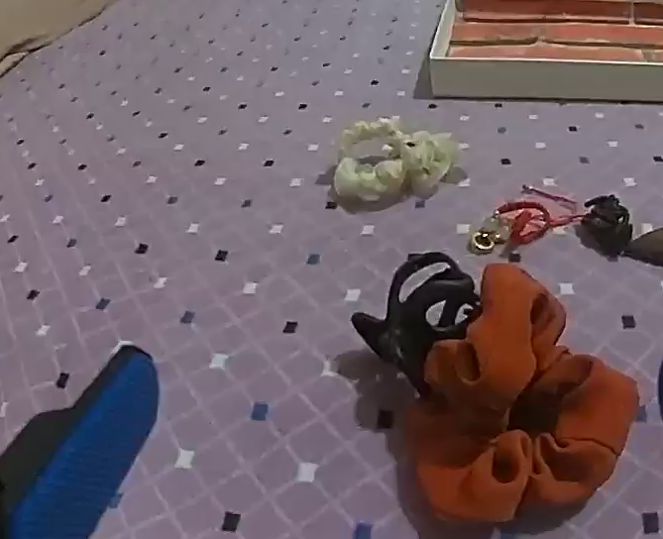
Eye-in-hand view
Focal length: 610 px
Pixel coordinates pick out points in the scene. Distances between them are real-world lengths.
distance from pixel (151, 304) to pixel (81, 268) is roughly 6.4 centimeters
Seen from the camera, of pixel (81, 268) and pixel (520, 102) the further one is pixel (520, 102).
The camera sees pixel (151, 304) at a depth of 31.0 centimeters.
